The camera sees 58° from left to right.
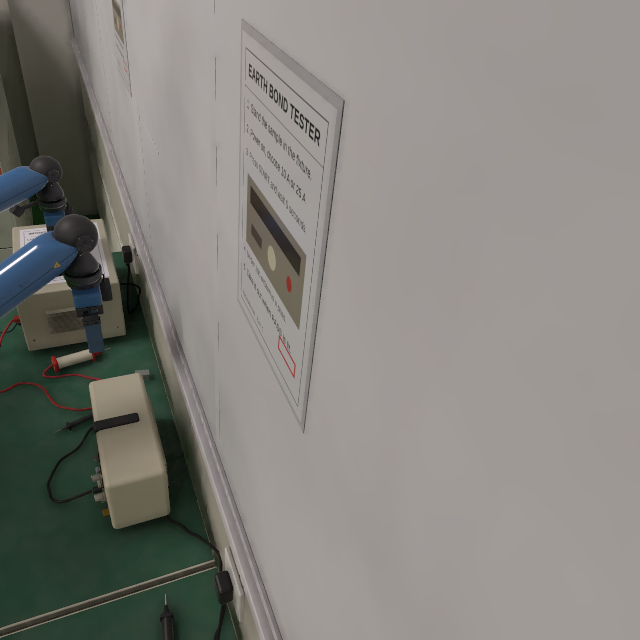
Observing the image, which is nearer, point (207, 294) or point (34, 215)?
point (207, 294)

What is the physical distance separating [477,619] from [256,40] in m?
0.439

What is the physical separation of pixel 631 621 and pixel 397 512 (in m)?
0.178

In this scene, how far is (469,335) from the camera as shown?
0.891ft

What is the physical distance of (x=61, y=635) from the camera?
101.4 cm

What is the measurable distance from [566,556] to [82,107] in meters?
3.568

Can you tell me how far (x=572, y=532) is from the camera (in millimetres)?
230

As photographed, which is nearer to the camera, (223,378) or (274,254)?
(274,254)

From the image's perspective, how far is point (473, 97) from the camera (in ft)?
0.791

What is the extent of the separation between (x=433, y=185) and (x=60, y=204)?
1430mm

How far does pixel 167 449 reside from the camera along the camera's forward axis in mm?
1350

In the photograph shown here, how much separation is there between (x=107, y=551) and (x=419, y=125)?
3.686 ft

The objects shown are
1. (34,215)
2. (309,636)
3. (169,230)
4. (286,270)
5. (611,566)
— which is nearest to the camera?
(611,566)

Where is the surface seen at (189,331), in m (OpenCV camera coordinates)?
(-0.241, 0.021, 1.069)

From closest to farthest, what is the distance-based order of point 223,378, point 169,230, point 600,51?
point 600,51 < point 223,378 < point 169,230

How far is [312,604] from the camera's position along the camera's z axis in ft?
1.978

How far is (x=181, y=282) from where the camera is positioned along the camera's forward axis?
3.476ft

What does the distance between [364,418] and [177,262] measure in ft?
2.446

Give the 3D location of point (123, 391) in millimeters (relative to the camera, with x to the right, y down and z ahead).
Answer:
(-429, 156, 1266)

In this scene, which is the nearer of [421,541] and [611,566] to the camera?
[611,566]

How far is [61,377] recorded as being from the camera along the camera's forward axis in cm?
149.6

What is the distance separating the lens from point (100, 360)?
1559 millimetres

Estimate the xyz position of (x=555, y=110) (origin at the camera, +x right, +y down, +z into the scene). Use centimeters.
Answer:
(8.2, -7.3, 20.3)
